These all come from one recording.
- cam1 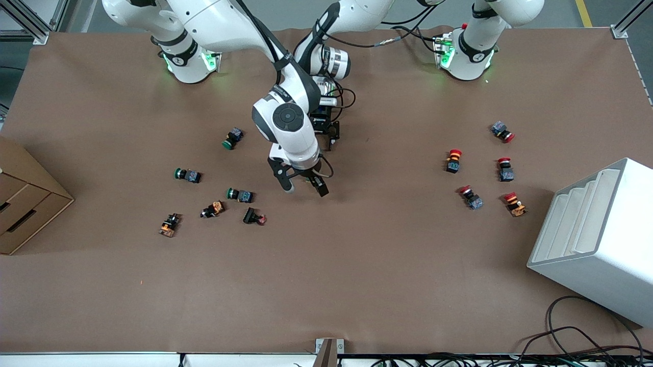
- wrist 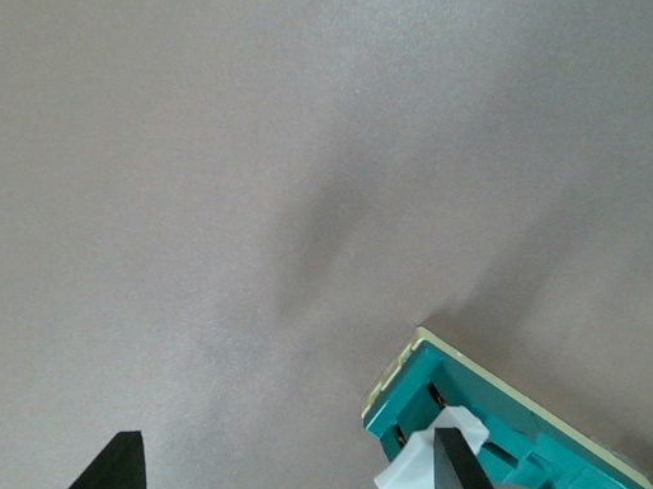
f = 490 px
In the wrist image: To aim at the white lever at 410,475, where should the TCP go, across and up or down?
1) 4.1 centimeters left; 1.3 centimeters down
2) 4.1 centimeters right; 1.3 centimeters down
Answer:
2) 4.1 centimeters right; 1.3 centimeters down
